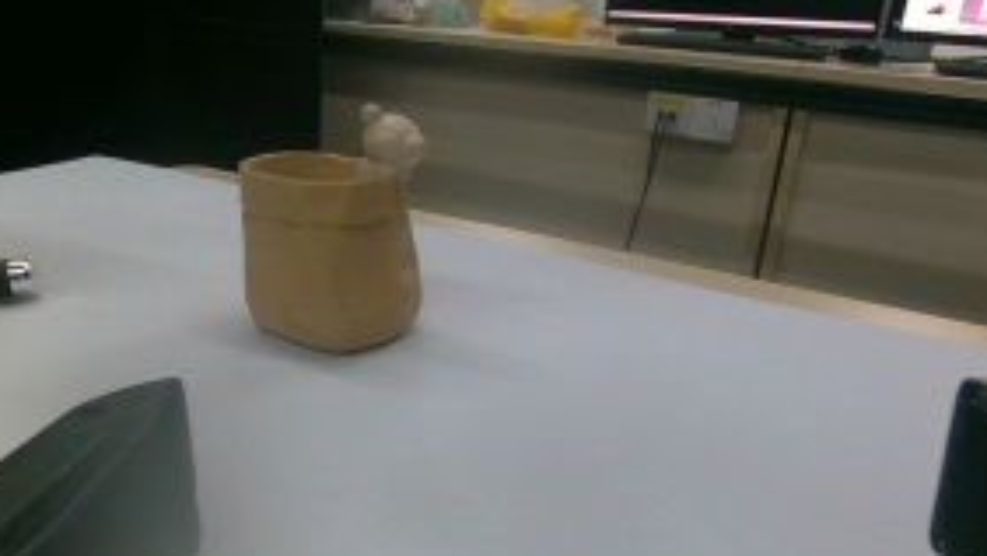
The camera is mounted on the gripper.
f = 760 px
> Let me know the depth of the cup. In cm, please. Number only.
32.7
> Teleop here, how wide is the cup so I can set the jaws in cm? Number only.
7.6
